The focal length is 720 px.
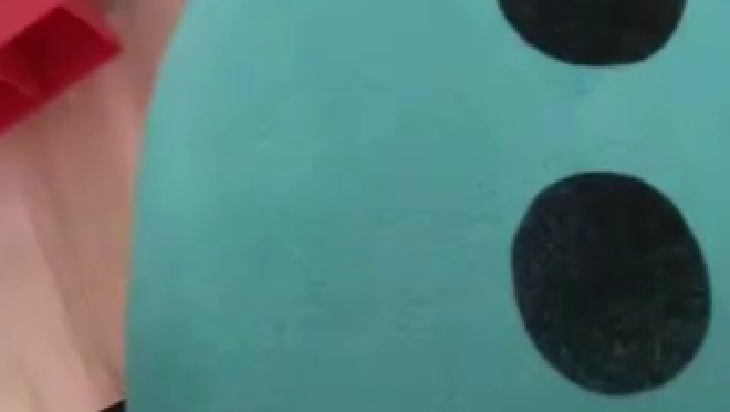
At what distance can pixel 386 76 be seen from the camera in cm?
6.3

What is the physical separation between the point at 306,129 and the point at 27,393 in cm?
21.4

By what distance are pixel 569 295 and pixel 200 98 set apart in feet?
0.116

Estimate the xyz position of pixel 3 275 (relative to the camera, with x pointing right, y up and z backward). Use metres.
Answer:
(-0.117, -0.023, -0.253)

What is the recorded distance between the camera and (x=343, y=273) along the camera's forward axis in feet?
0.192

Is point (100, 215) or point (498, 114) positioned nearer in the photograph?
point (498, 114)

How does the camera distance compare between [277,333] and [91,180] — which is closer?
[277,333]

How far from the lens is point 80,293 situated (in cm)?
24.4

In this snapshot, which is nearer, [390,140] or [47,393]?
[390,140]

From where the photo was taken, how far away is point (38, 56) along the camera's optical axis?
26.2cm

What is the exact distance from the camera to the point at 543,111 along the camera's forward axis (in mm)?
60

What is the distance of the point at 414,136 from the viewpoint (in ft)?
0.200

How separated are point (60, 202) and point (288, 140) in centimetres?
21.3

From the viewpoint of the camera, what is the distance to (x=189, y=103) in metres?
0.065

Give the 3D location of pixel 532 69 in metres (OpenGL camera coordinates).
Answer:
(0.014, 0.012, -0.061)

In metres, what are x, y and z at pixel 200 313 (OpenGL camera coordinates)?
(-0.013, -0.009, -0.060)

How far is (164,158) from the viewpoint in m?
0.064

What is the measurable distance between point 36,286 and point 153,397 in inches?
8.15

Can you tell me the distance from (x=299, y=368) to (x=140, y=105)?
0.705ft

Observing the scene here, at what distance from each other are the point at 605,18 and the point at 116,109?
221 mm

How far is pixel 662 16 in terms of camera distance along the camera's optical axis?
0.061 meters
